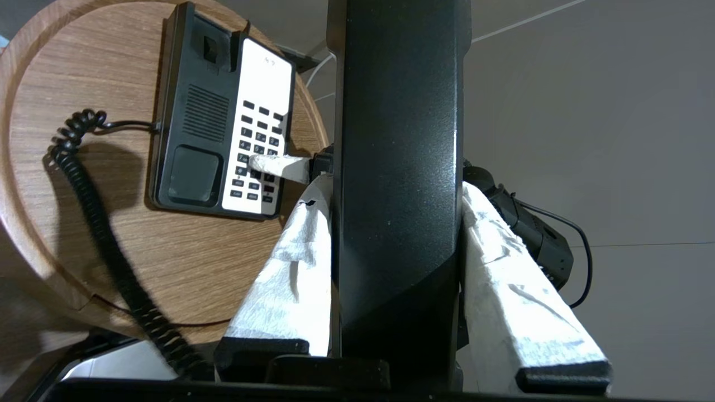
Along the viewing direction, how far away is the point at x=39, y=25, in millimetres? No need to be exact. Tell me briefly. Depth: 324 millimeters.
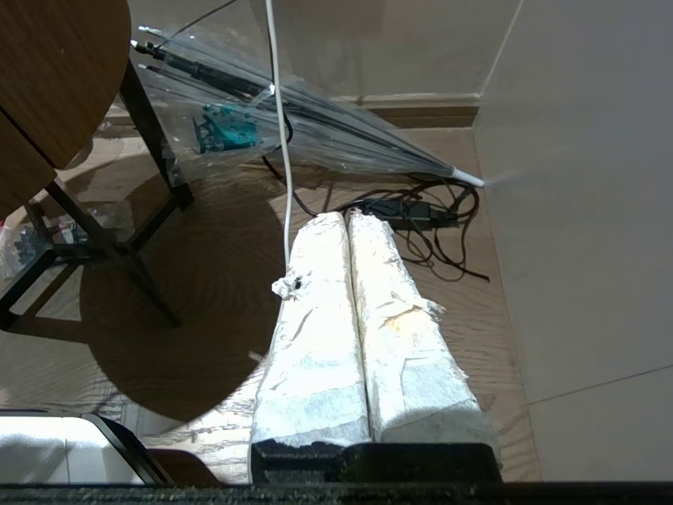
Along the viewing direction, how far away is the point at x=473, y=232, in millimetres? No need to be exact. Tell me briefly. Depth: 786 millimeters.
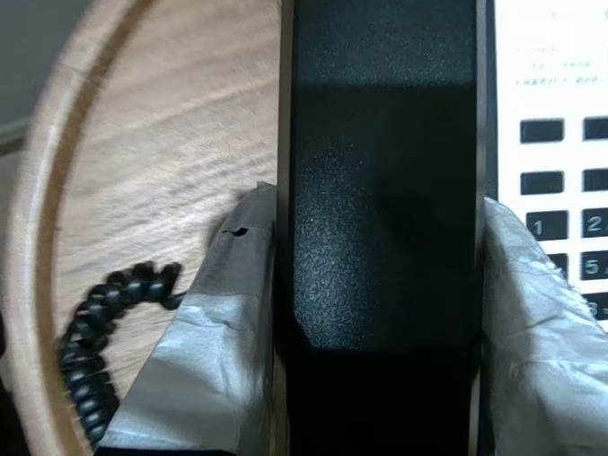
Along the viewing direction, how far away is the point at x=245, y=17, in millimetres? No need to be exact. Tell me briefly. Depth: 239 millimeters.
